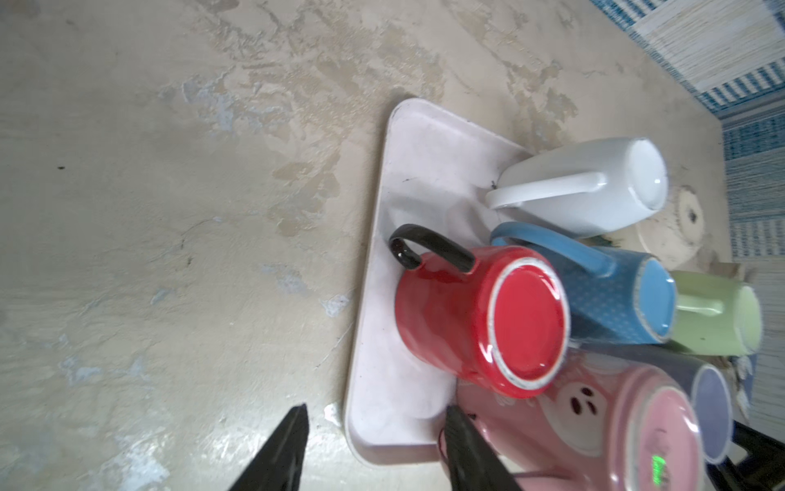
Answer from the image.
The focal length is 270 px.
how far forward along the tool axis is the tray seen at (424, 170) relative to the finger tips 16.9 centimetres
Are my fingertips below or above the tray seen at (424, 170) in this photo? below
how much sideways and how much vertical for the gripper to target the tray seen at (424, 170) 3.8 centimetres to the right, 3.1 centimetres up
